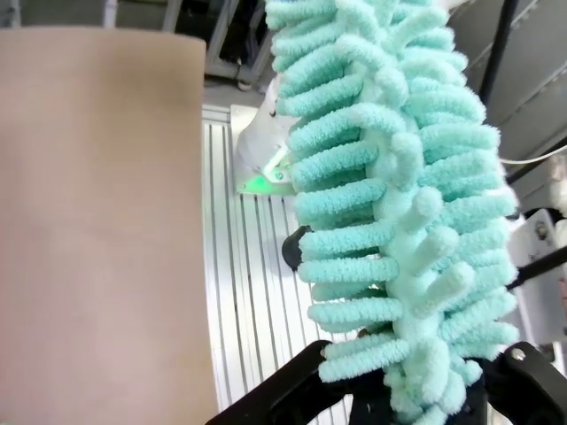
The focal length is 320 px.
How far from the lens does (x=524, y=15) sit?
1414 millimetres

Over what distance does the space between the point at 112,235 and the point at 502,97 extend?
7.830 feet

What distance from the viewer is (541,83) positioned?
1469mm

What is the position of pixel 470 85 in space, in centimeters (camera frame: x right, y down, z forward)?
(133.6, -106.4, 193.7)

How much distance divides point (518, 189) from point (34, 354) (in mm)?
2316

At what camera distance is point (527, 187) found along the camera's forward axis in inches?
64.86

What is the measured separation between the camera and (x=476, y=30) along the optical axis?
1789 millimetres

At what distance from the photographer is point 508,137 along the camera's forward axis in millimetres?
1765

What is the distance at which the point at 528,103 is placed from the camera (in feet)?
5.201

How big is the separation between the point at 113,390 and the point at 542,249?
905 millimetres

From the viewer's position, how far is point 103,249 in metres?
0.299

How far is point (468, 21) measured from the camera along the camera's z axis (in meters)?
1.822

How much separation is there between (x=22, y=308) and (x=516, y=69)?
8.428 ft

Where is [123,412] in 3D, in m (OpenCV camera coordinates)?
(-0.185, 0.203, 0.282)

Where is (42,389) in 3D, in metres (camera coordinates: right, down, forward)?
(-0.270, 0.174, 0.240)

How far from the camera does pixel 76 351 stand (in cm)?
27.3
